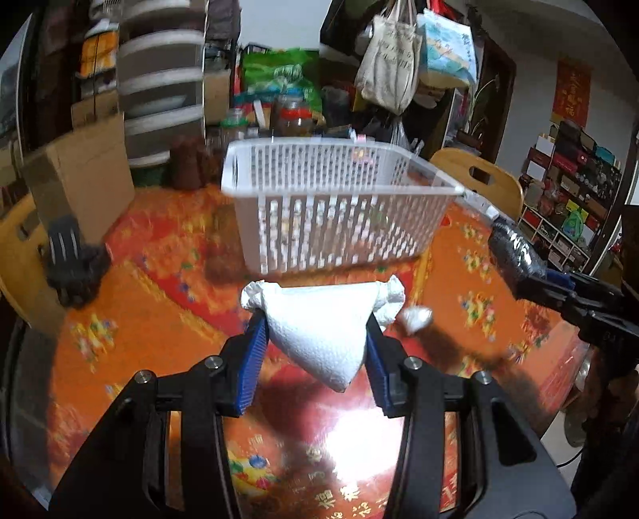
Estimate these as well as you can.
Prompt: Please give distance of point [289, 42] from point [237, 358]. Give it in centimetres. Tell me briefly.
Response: Point [289, 42] and point [237, 358] sit about 158.7 cm from each other.

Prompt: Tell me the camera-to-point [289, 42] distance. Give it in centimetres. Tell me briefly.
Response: Seen from the camera, point [289, 42] lies at a depth of 103.8 cm.

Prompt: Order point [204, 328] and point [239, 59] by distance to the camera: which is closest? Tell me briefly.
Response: In the comparison between point [204, 328] and point [239, 59], the closer to the camera is point [204, 328].

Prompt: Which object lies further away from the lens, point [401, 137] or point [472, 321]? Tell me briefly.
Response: Of the two, point [401, 137] and point [472, 321], the farther is point [401, 137].

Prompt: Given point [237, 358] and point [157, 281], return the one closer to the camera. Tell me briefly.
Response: Of point [237, 358] and point [157, 281], the camera is closer to point [237, 358].

